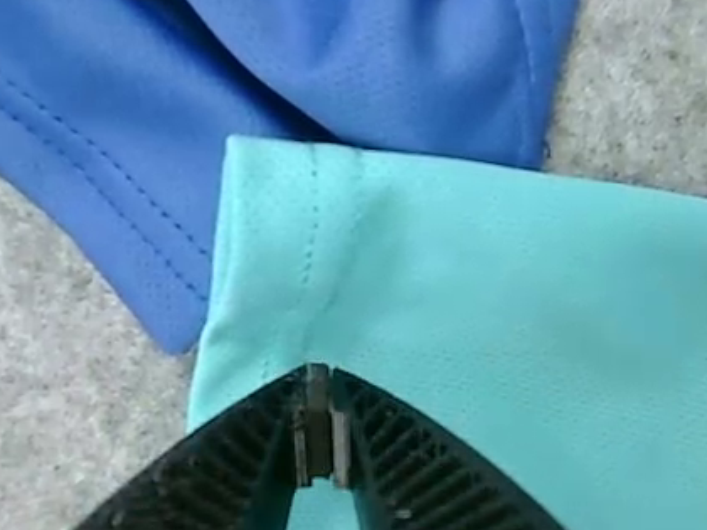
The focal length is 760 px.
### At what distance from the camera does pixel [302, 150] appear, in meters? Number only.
0.109

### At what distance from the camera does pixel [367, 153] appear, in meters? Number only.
0.111

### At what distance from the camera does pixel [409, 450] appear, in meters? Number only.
0.104

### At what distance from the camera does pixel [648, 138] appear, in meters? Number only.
0.140

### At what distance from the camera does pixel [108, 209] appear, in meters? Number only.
0.128

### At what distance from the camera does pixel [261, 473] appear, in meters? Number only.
0.100

